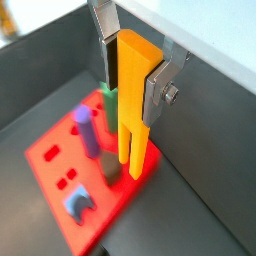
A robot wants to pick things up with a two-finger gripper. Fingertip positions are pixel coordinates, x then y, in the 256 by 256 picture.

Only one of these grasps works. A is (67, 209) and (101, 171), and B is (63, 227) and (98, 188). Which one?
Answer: B

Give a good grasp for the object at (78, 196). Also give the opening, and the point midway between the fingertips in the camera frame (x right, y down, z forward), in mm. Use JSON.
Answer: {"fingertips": [[64, 199], [99, 211]], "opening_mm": 71, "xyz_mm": [-82, 109, 290]}

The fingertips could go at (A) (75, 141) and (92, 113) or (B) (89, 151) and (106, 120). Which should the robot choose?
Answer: A

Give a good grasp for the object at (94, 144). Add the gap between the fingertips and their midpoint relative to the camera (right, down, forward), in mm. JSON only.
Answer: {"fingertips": [[73, 134], [98, 120]], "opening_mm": 53, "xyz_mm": [-77, -1, 310]}

